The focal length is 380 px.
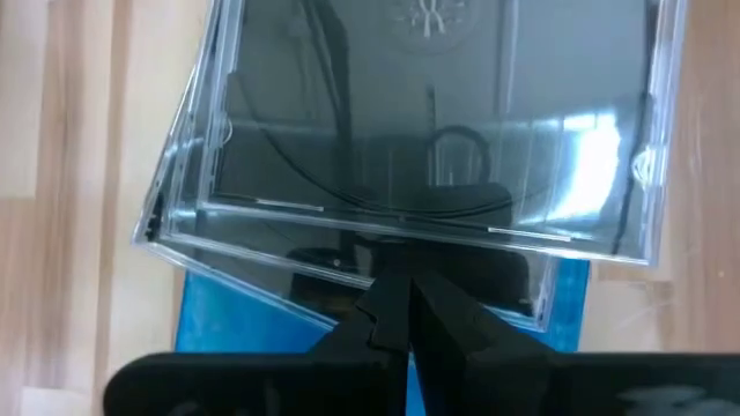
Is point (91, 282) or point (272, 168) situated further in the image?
point (91, 282)

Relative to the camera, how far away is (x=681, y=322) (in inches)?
5.68

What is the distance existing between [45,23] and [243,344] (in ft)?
0.682

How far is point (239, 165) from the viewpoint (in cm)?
13.5

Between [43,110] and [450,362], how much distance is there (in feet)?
0.801

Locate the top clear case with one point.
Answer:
(428,138)

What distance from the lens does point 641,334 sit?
0.146m

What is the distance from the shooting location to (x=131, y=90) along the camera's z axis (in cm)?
19.0

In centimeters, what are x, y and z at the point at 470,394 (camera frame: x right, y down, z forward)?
(1.5, 2.8, 5.7)

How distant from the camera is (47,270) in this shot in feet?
0.631

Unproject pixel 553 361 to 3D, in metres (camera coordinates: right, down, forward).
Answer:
(0.018, 0.015, 0.036)

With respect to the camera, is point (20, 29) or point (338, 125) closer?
point (338, 125)

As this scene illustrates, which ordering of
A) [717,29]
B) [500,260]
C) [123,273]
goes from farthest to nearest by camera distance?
[123,273], [717,29], [500,260]

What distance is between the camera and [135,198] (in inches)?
7.32

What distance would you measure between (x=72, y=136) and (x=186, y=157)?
110mm

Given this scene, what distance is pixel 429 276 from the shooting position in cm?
9.1

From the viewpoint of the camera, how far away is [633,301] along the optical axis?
147mm

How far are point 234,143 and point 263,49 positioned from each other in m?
0.036
